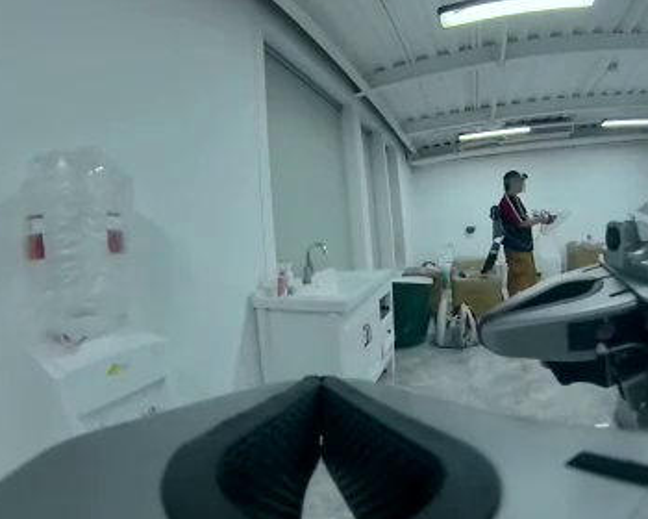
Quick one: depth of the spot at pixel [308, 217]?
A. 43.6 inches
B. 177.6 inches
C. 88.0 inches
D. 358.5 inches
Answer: C. 88.0 inches
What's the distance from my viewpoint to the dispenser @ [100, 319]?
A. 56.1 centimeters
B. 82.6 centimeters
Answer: A. 56.1 centimeters
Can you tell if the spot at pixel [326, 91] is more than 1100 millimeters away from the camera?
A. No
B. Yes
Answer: B. Yes
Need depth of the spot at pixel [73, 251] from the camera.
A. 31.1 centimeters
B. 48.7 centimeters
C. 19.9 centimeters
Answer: B. 48.7 centimeters
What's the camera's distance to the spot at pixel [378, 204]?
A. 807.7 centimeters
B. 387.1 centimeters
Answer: B. 387.1 centimeters
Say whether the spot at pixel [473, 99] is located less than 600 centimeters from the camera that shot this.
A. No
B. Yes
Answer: B. Yes
